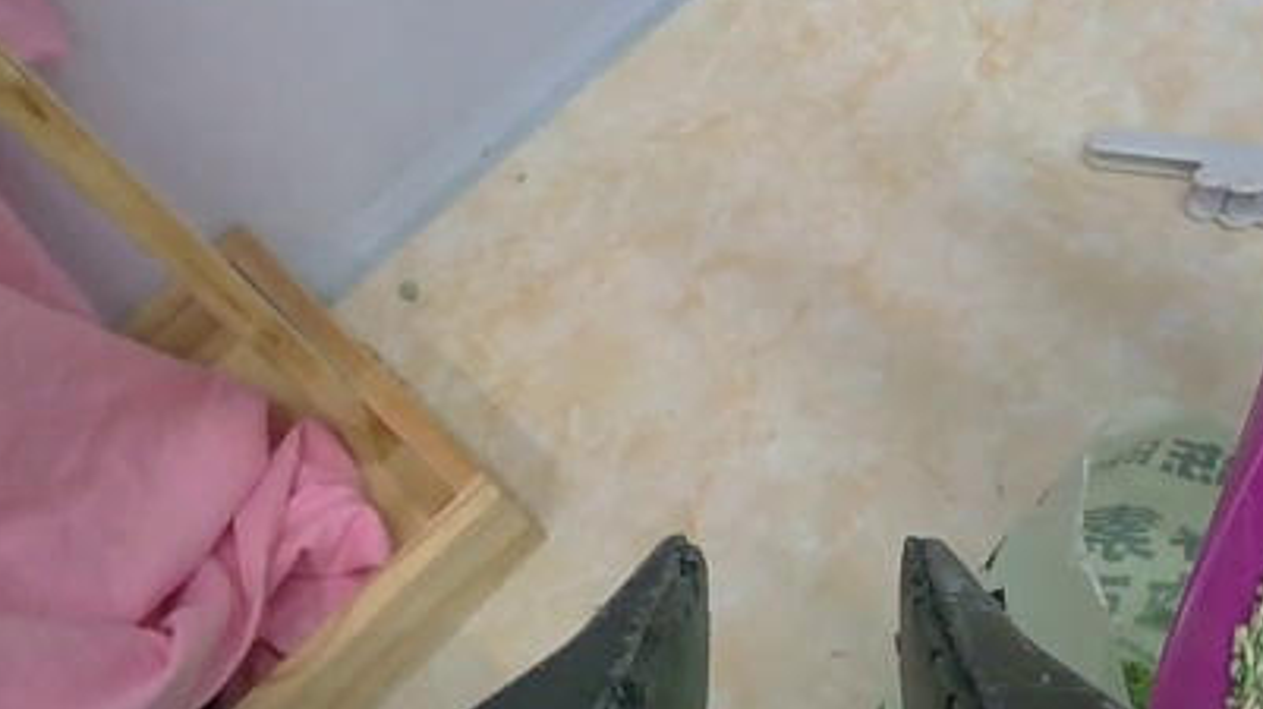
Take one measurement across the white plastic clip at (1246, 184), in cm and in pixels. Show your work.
Real size ≈ 4.2 cm
Opposite edges: (1242, 229), (1250, 145)
Size in pixels = √((1250 - 1242)² + (229 - 145)²) = 84 px
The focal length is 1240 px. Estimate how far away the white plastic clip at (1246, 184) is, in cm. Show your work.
Depth = focal length × real size / size in pixels = 1240 × 4.2 / 84 = 62.0 cm
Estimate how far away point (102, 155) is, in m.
0.41
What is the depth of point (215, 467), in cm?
55.1
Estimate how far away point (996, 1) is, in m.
0.67
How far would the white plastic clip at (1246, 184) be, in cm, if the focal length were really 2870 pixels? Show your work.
Depth = focal length × real size / size in pixels = 2870 × 4.2 / 84 = 143.5 cm
